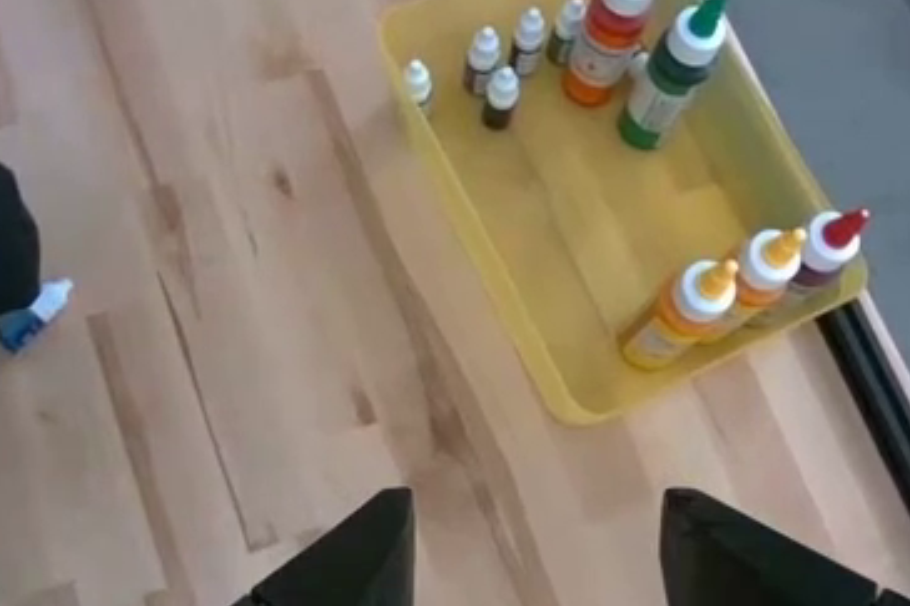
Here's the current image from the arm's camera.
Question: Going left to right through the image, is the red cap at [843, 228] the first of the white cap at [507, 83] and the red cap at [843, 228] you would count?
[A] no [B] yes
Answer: [A]

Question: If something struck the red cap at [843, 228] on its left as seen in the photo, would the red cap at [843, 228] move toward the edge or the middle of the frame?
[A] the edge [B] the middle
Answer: [A]

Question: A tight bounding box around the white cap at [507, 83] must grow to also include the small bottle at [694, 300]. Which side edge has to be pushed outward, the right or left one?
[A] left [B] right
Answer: [B]

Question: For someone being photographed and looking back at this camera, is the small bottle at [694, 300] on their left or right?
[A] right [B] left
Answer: [B]

